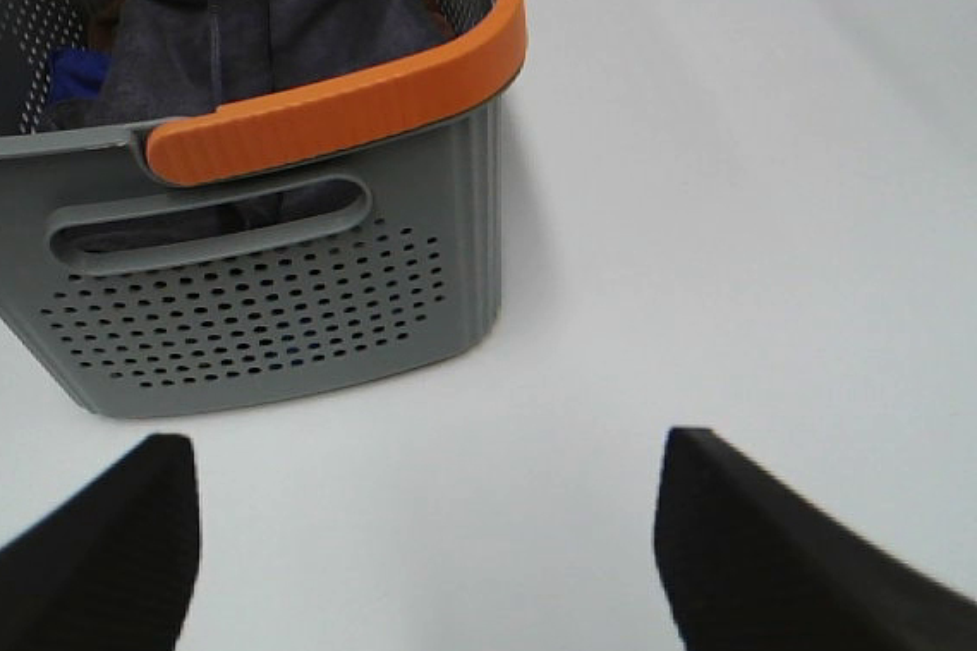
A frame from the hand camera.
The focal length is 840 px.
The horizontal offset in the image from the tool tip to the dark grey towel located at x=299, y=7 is 68 millimeters to the left.
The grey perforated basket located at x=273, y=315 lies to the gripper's left.
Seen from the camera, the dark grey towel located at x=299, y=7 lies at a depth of 504 millimeters.
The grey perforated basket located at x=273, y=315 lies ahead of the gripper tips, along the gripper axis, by 241 millimeters.
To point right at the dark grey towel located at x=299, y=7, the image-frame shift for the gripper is up.
